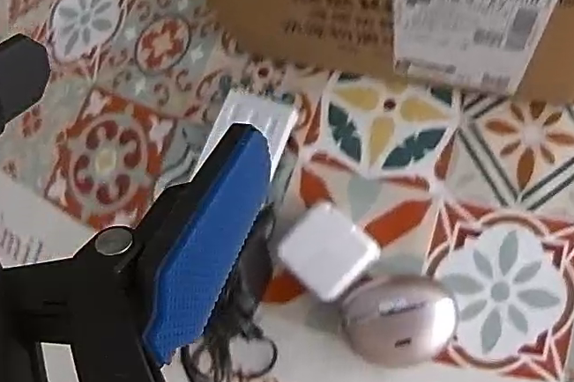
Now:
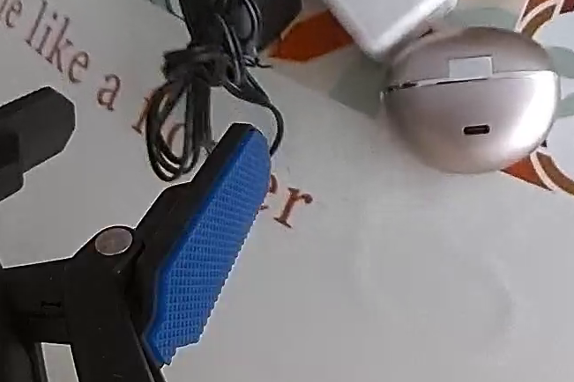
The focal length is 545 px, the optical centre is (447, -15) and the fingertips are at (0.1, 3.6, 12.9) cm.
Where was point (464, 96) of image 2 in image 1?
[392, 322]
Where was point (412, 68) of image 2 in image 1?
[355, 307]
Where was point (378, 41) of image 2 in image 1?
[329, 294]
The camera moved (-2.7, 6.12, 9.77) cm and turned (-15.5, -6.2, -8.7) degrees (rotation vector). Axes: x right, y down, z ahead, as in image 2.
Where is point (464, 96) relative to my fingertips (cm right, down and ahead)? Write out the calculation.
In image 1: (392, 322)
Lens distortion: too large to triangulate
Estimated depth: about 18.1 cm
Right of the camera = (x - centre x) * depth / focal length = (464 - 447) * 18.1 / 545 = 0.6 cm
Down from the camera = (y - centre y) * depth / focal length = (96 - (-15)) * 18.1 / 545 = 3.7 cm
Offset = (right, down, depth) - fingertips = (0.6, 3.7, 18.1) - (0.1, 3.6, 12.9) = (0.5, 0.1, 5.2) cm
Between the fingers? no
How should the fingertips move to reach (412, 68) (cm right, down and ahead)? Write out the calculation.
In image 1: (355, 307)
Lens distortion: too large to triangulate
Estimated depth: about 18.8 cm
Right of the camera = (x - centre x) * depth / focal length = (412 - 447) * 18.8 / 545 = -1.2 cm
Down from the camera = (y - centre y) * depth / focal length = (68 - (-15)) * 18.8 / 545 = 2.9 cm
Offset = (right, down, depth) - fingertips = (-1.2, 2.9, 18.8) - (0.1, 3.6, 12.9) = (-1.3, -0.7, 5.9) cm
Between the fingers? no
